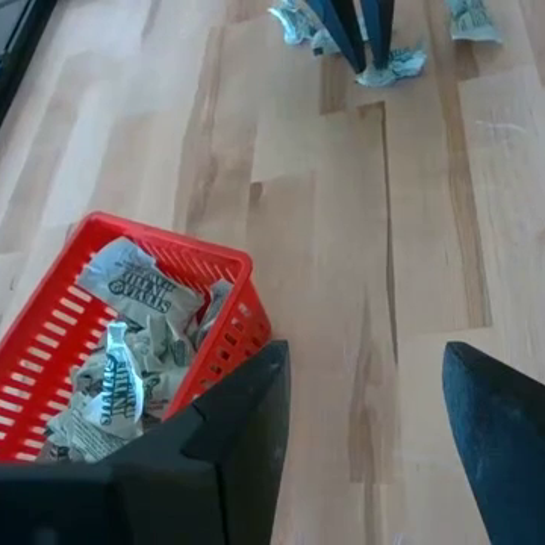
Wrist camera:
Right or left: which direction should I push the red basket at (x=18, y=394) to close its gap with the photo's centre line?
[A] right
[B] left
[A] right

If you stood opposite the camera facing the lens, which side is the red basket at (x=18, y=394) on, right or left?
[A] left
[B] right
[B] right

